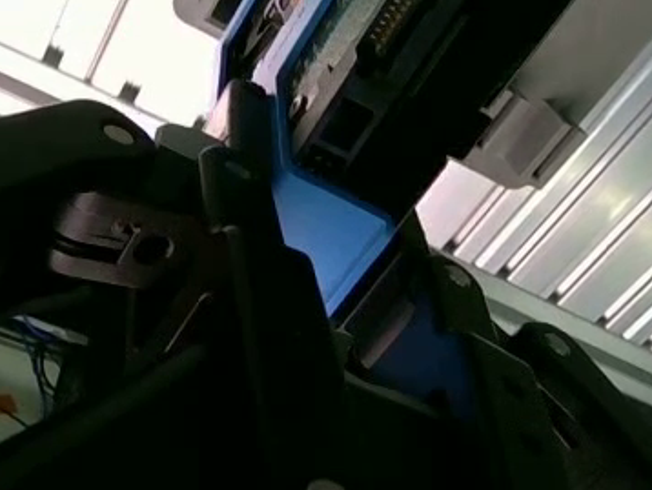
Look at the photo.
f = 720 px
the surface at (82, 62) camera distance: 13.2 inches
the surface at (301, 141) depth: 5.3 inches
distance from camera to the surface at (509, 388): 3.9 inches
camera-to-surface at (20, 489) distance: 2.4 inches
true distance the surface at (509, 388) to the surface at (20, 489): 2.5 inches
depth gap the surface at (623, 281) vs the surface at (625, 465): 13.4 inches
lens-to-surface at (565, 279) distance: 17.5 inches
